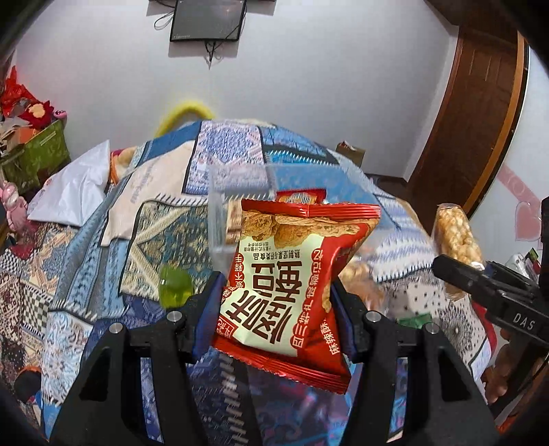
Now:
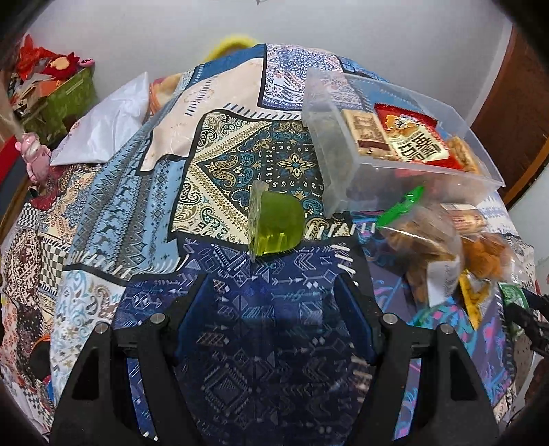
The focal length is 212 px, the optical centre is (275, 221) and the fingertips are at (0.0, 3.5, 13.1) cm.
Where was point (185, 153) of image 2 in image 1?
[129, 236]
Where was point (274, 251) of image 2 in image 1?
[173, 306]
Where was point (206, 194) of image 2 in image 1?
[141, 267]
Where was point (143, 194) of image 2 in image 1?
[103, 263]
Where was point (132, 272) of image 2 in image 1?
[98, 316]
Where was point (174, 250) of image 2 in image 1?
[121, 303]
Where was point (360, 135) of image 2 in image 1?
[232, 223]
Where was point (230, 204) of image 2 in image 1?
[155, 275]
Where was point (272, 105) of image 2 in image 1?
[193, 192]
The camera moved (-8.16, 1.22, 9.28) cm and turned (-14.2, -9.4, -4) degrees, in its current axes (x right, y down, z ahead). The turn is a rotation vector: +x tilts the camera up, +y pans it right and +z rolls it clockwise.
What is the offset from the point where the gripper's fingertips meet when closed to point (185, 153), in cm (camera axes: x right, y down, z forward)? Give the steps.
Same point in image 1: (129, 236)
Lens distortion: too large to triangulate
Depth by eye ≈ 21.4 cm
Right of the camera ≈ -10.1 cm
Down from the camera ≈ -7.6 cm
Offset = (right, down, depth) - fingertips = (-10.1, -7.6, 21.4) - (0.0, 3.5, 13.1) = (-10.1, -11.1, 8.3) cm
Between the fingers? no
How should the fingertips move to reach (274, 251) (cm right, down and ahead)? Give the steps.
Same point in image 1: (173, 306)
Lens distortion: too large to triangulate
Depth by eye ≈ 15.3 cm
Right of the camera = (x - centre x) · depth / focal length = (274 - 275) · 15.3 / 212 = -0.1 cm
Down from the camera = (y - centre y) · depth / focal length = (251 - 221) · 15.3 / 212 = 2.2 cm
Offset = (right, down, depth) - fingertips = (-0.1, 2.2, 15.3) - (0.0, 3.5, 13.1) = (-0.1, -1.3, 2.2) cm
Between the fingers? no
